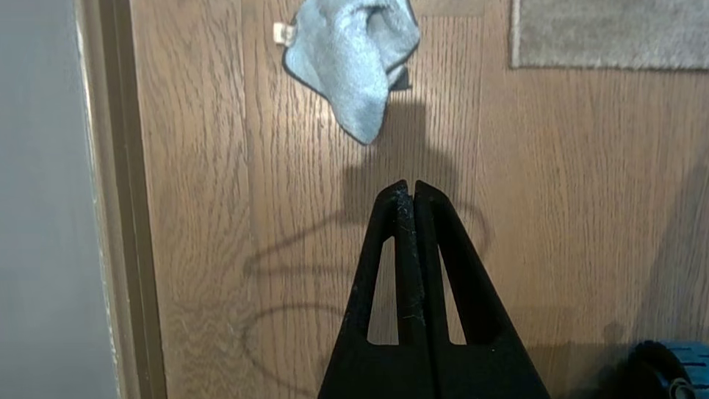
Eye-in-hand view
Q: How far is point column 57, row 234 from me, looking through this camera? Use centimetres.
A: 42.1 cm
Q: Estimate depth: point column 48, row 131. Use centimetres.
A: 40.7 cm
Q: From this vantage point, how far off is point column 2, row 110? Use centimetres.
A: 35.6 cm
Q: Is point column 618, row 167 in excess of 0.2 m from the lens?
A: yes
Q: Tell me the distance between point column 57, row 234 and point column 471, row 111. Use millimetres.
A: 417 mm
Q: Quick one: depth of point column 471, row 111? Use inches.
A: 20.6 in
